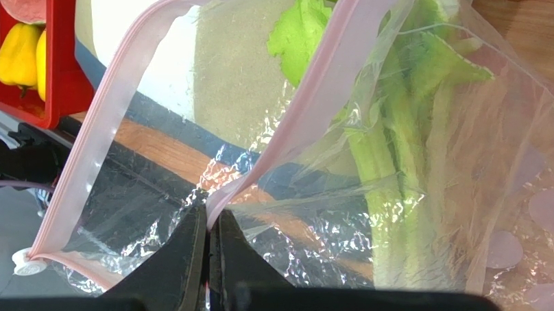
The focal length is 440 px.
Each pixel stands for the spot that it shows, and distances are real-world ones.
measured distance the spot at 535,260 to the spot at 512,27: 161 millimeters.
the spot at 90,12–the spot at 499,231 distance: 359 millimeters.
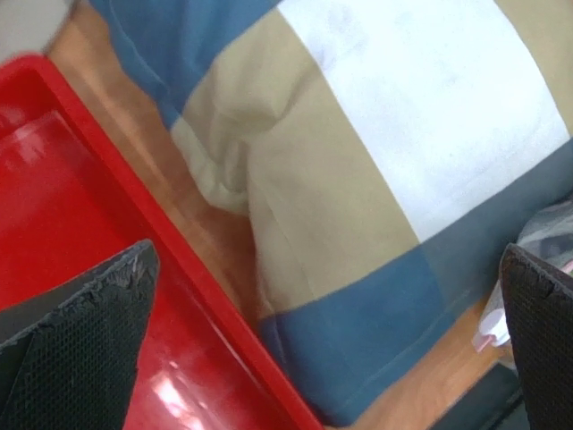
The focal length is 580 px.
measured distance the spot at 314,422 to the spot at 309,233: 133 millimeters.
the spot at 558,23–the spot at 361,333 distance: 270 millimeters.
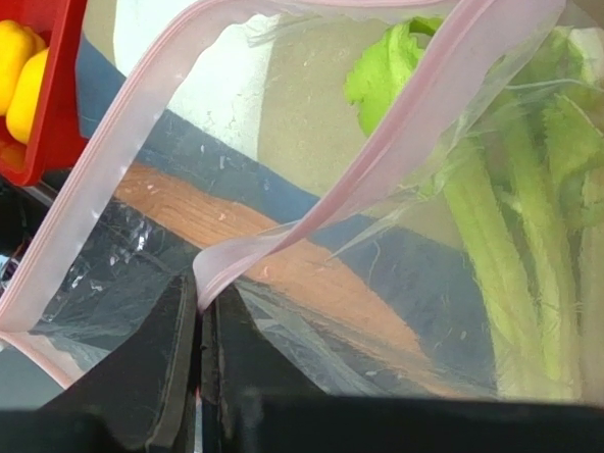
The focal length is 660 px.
measured distance the spot at 4,400 to the spot at 241,371: 723 millimeters.
the spot at 310,175–the spot at 32,133 distance: 322 millimeters.
